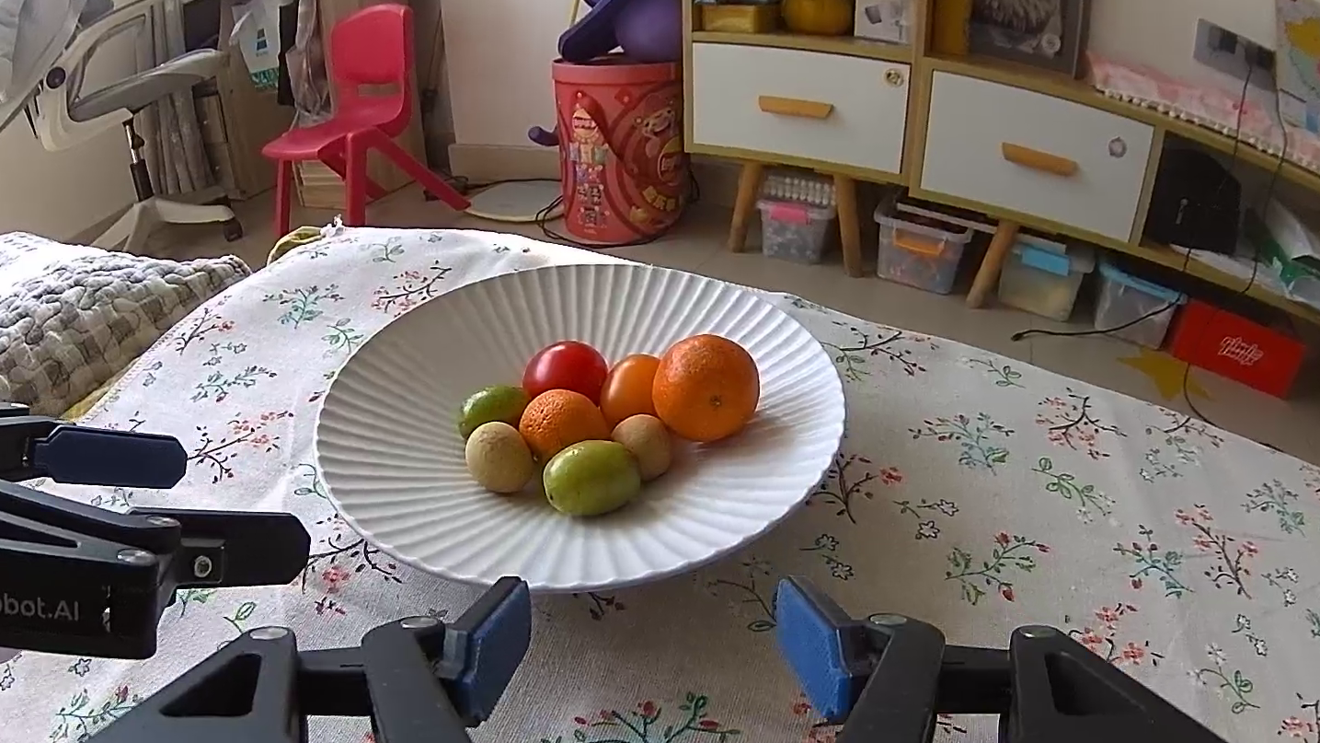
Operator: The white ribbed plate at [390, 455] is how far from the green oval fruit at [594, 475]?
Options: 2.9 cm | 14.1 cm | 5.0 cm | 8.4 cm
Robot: 8.4 cm
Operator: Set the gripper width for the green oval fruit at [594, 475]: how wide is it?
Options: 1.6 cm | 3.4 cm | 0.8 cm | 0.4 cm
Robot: 3.4 cm
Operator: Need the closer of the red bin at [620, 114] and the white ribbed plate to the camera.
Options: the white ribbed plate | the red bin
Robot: the white ribbed plate
